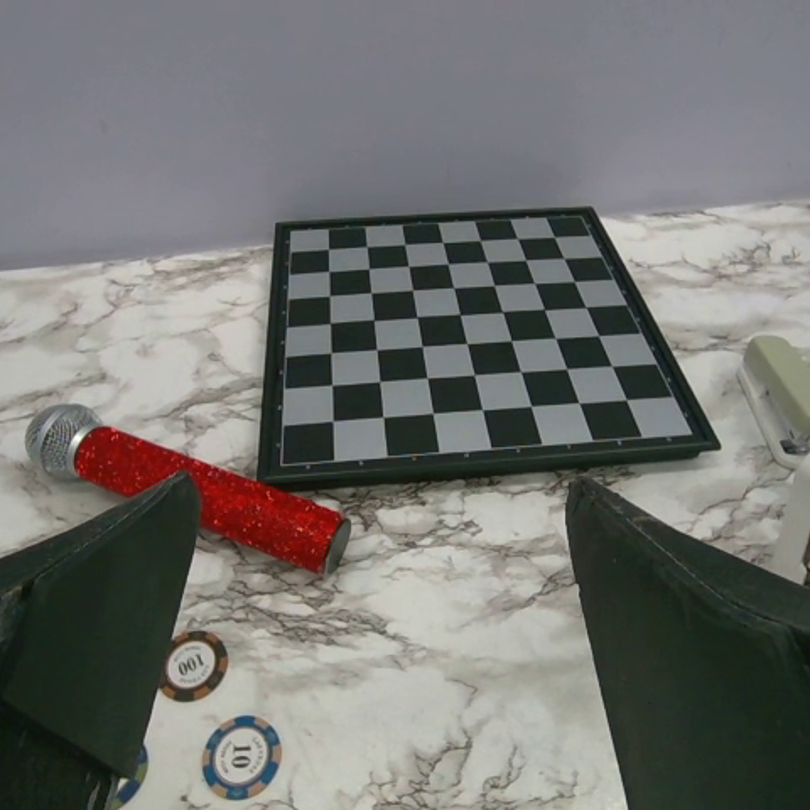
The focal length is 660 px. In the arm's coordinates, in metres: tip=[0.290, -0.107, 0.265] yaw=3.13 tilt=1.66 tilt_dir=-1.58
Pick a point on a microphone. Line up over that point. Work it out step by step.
Microphone: pixel (259, 515)
Spot straight below the gripper: (391, 804)
Error right in the picture ≈ -0.083 m
Error up in the picture ≈ 0.145 m
Picture right, in the arm's axes = (cos(yaw), sin(yaw)) = (cos(3.13), sin(3.13)) = (-1.000, 0.012)
Picture up, in the arm's axes = (-sin(yaw), cos(yaw)) = (-0.012, -1.000)
Move = error right × picture right + error up × picture up = -0.083 × (-1.000, 0.012) + 0.145 × (-0.012, -1.000) = (0.081, -0.146) m
Target = tip + move = (0.290, -0.107) + (0.081, -0.146) = (0.371, -0.253) m
Length of the move = √(0.081² + (-0.146)²) = 0.167 m
Lined up before moving (within 0.02 m)? 0.167 ≥ 0.02, so no
